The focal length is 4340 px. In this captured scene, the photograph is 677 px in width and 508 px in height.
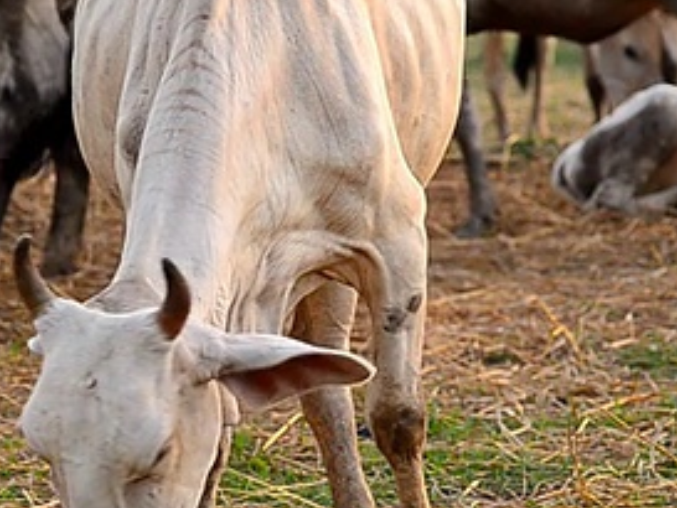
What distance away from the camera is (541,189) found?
2300 cm

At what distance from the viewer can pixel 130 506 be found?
25.3 ft

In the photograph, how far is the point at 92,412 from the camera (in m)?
7.52

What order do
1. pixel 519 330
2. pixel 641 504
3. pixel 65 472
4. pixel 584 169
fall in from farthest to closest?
pixel 584 169, pixel 519 330, pixel 641 504, pixel 65 472

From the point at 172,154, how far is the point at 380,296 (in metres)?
1.02

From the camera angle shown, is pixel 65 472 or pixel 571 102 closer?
pixel 65 472

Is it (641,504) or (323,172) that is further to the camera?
(641,504)

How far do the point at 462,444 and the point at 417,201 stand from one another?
11.6ft

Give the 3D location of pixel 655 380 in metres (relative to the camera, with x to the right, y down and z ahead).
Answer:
(1.06, 0.42, 14.51)

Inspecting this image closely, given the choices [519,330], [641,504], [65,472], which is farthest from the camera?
[519,330]

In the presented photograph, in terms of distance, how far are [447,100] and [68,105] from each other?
7663 millimetres

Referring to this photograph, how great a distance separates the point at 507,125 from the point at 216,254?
19077 millimetres

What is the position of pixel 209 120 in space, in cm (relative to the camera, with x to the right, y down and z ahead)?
(-25, -26, 838)

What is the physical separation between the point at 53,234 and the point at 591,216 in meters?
3.64

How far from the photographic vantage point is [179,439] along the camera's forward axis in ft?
25.6

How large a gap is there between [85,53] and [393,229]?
1.47m

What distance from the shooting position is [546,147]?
2615 cm

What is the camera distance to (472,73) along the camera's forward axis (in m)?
33.7

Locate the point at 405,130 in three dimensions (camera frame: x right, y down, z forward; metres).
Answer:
(0.15, -0.29, 10.04)

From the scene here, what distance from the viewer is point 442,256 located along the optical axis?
63.6 feet

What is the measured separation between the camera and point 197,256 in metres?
8.11

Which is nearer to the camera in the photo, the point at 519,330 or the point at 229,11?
the point at 229,11

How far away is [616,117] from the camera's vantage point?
21.6m
